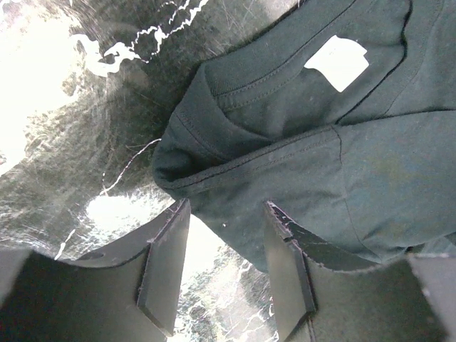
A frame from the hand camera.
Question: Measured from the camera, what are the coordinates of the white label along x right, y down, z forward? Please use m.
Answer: (0.069, -0.071, 0.173)

